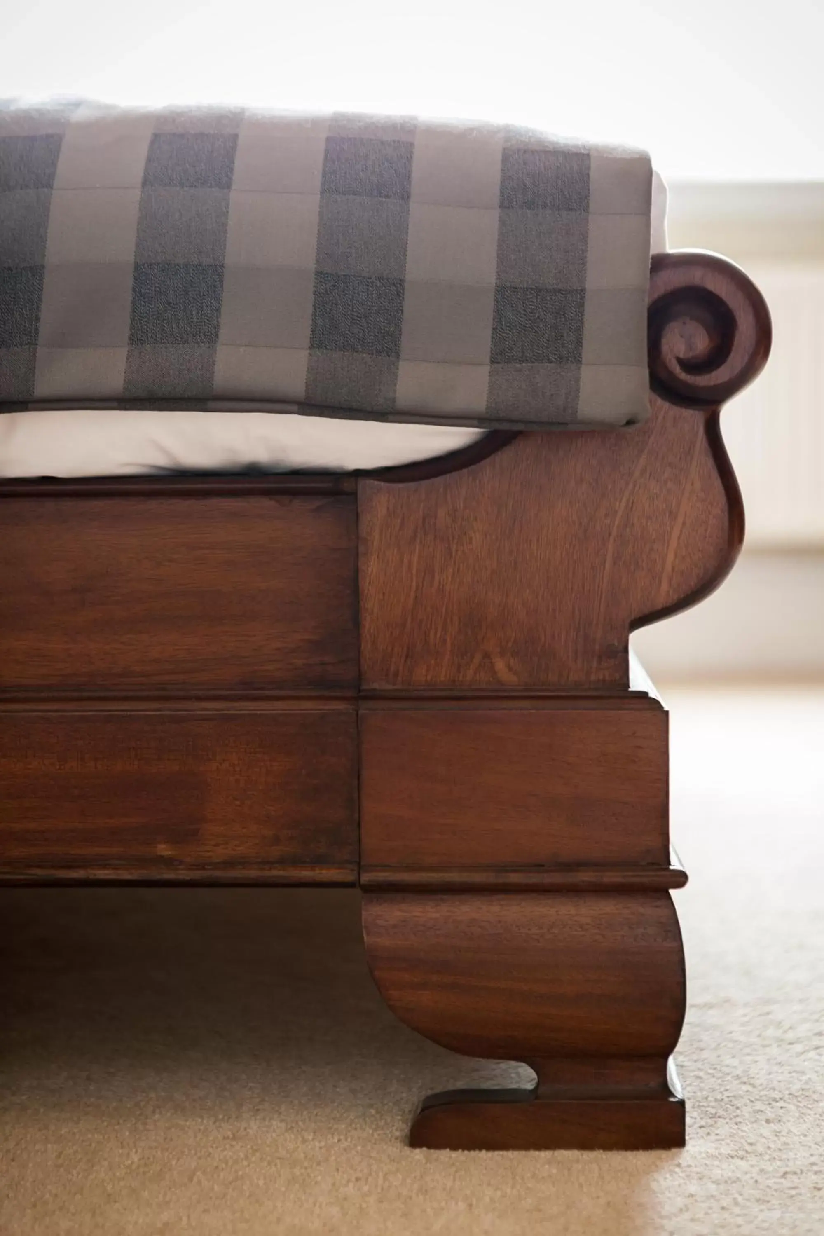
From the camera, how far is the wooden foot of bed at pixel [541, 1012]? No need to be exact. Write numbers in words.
One hundred eight centimetres
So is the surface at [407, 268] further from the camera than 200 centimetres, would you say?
Nope
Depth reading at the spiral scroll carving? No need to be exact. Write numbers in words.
One hundred five centimetres
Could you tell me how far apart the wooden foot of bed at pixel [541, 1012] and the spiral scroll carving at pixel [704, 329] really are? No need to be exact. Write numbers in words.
Forty centimetres
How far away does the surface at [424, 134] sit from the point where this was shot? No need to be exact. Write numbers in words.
One hundred seven centimetres
